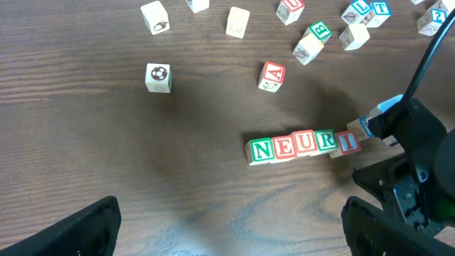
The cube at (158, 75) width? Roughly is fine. 0.03m
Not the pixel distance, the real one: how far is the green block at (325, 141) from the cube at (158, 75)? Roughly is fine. 0.24m
